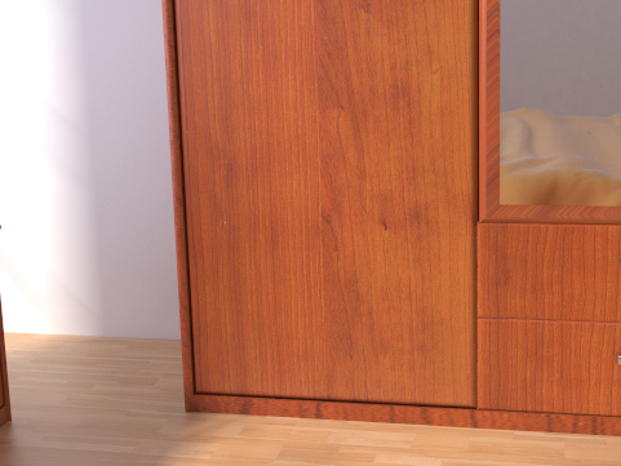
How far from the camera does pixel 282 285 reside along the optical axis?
2.34 metres

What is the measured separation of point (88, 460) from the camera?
2231 mm

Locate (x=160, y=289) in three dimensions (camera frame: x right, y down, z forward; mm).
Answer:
(-381, 144, 2915)

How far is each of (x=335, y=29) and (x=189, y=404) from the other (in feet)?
2.81

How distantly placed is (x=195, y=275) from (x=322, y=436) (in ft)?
1.38

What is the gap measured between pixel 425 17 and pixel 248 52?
36cm

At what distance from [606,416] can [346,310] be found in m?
0.55

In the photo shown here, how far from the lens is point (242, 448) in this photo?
89.0 inches

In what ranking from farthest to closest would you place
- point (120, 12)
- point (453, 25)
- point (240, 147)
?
point (120, 12), point (240, 147), point (453, 25)

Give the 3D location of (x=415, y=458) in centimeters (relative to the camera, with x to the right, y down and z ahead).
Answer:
(20, 43, 219)

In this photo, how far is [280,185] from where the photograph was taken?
230 centimetres

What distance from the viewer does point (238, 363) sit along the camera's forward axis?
2.41 metres

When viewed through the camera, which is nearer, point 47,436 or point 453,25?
point 453,25

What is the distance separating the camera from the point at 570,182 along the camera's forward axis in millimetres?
2164

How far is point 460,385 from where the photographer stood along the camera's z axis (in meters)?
2.31

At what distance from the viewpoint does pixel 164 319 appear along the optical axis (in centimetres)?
293

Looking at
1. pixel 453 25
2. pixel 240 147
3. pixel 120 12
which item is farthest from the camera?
pixel 120 12

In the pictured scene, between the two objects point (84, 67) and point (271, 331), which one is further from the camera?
point (84, 67)

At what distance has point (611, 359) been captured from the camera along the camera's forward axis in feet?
7.34

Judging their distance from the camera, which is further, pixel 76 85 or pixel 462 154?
pixel 76 85

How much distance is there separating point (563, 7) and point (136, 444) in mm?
1185

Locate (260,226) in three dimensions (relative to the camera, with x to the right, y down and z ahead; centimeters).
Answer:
(-10, -1, 233)

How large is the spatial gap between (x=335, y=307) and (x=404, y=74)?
50 centimetres
